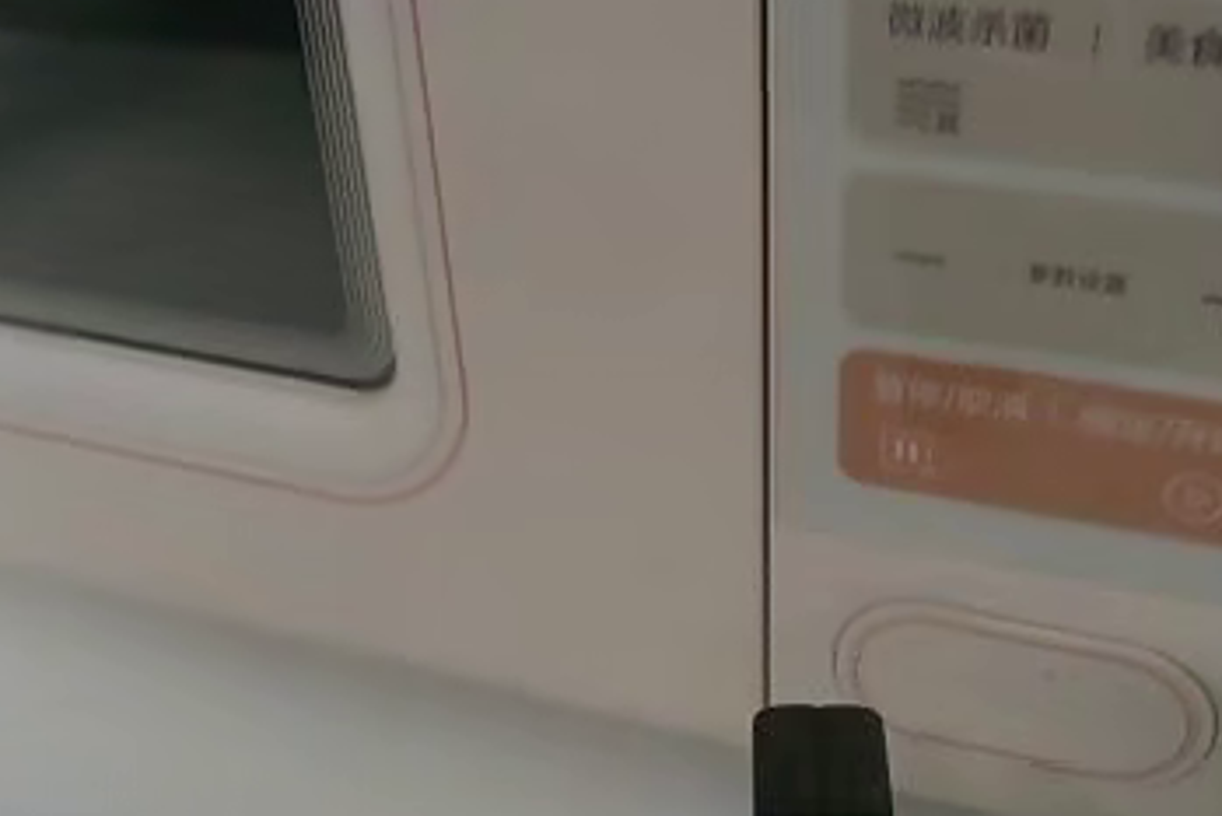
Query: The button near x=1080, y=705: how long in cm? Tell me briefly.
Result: Looks like 5.8cm.
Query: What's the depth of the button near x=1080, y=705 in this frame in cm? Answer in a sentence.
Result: The camera is 20.9cm from the button near x=1080, y=705.
